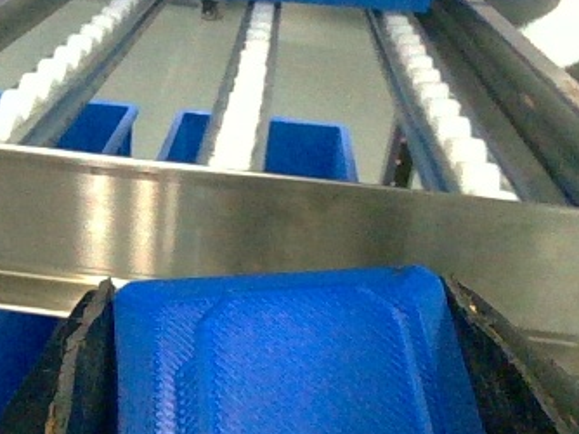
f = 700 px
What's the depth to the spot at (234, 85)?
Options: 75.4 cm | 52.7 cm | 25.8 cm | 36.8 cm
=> 52.7 cm
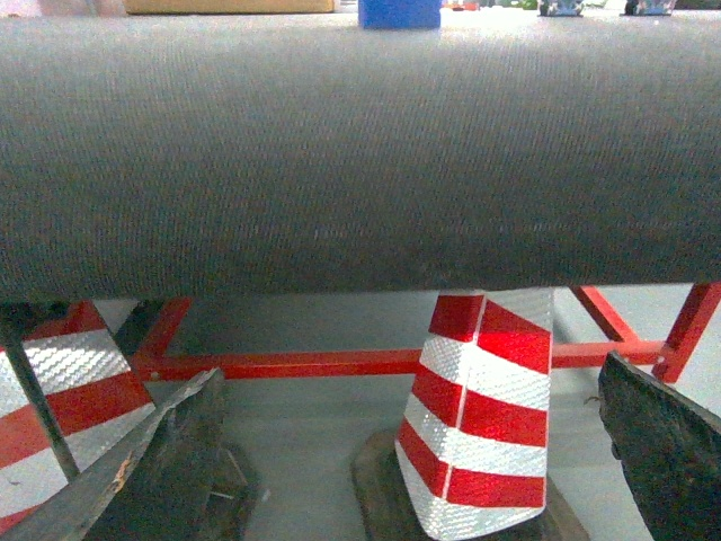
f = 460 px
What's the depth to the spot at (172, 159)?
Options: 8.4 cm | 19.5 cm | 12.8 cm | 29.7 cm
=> 12.8 cm
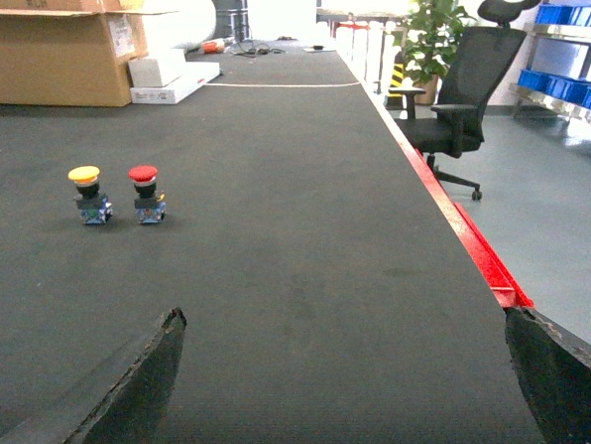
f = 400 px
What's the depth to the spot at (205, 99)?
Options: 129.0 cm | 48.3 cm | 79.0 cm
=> 129.0 cm
